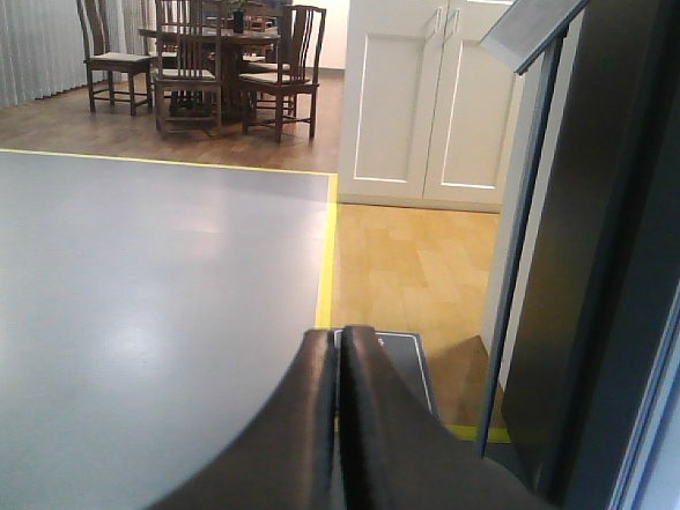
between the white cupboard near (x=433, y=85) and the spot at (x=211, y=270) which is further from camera the white cupboard near (x=433, y=85)
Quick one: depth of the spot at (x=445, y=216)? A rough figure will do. about 3.1 metres
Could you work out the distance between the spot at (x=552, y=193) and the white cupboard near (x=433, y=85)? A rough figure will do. about 1.8 metres
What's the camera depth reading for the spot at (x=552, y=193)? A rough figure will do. about 1.3 metres
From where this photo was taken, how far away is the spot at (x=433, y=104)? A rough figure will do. about 3.0 metres
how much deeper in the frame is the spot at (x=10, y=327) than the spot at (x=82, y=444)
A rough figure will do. about 0.5 metres
